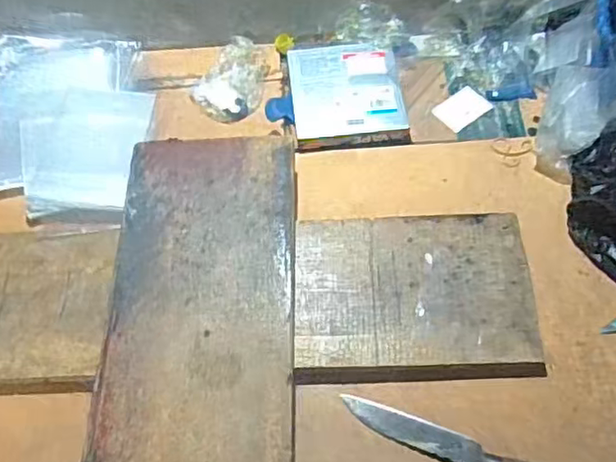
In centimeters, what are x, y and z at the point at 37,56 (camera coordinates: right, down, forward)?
(-35.9, -23.1, 76.8)

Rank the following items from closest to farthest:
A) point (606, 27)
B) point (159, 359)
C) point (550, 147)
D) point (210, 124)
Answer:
point (159, 359), point (606, 27), point (550, 147), point (210, 124)

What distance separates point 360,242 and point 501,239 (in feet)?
0.493

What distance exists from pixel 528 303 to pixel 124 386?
0.397 m

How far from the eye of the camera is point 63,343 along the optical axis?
22.74 inches

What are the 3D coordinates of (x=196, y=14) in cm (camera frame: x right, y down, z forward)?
(-14.9, -28.8, 77.0)

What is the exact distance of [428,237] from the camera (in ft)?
2.021

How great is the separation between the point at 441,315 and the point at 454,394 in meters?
0.077

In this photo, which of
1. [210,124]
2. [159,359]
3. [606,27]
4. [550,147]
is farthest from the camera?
[210,124]

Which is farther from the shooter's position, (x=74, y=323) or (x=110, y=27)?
(x=110, y=27)

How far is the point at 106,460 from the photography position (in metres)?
0.499

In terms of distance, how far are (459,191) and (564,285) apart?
6.12 inches

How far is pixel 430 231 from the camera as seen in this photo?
2.031 ft

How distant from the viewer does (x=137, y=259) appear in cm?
58.8

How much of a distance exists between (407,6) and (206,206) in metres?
0.373

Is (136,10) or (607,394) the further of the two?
(136,10)

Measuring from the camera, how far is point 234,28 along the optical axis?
791mm

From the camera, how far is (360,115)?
0.705 meters

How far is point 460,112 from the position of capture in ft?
2.434

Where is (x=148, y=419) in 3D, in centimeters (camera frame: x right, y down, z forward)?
(-14.2, 16.8, 51.5)

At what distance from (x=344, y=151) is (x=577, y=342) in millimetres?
337

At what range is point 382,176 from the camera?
69.4 cm

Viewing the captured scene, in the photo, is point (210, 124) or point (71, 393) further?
point (210, 124)
